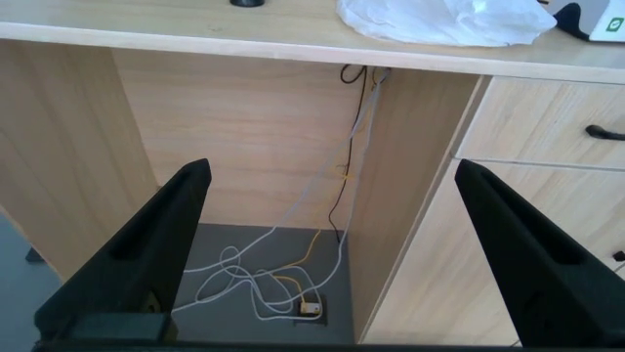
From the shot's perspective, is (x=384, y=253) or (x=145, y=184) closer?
(x=384, y=253)

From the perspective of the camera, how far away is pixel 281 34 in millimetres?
415

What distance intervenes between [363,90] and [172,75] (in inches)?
22.94

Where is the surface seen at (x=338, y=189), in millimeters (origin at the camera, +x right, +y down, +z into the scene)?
(101, 37, 1265)

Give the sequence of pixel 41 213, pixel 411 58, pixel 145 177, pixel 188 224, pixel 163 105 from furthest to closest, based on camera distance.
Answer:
pixel 145 177, pixel 163 105, pixel 41 213, pixel 411 58, pixel 188 224

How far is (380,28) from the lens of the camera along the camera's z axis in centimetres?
42.1

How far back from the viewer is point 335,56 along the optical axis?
399mm

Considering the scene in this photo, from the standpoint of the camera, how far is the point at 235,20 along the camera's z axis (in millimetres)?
442

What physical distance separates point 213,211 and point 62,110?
708 millimetres

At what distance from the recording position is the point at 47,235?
0.758 metres

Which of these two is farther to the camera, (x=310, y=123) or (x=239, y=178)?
(x=239, y=178)

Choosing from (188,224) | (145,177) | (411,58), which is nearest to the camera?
(188,224)

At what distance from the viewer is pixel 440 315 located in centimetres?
87.5

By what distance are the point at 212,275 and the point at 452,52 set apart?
1158 millimetres

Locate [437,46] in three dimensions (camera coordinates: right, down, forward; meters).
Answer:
(0.161, -0.173, 0.418)

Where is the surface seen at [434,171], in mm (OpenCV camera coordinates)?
(216, -14, 574)

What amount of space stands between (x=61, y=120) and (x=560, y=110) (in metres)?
0.993

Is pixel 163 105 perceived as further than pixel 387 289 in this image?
Yes

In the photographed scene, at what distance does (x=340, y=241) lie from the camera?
4.489 feet

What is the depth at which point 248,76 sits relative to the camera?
3.196ft

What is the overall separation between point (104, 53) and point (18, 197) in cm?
44.5

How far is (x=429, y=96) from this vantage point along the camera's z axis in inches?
24.04

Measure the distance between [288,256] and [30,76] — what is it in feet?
3.187
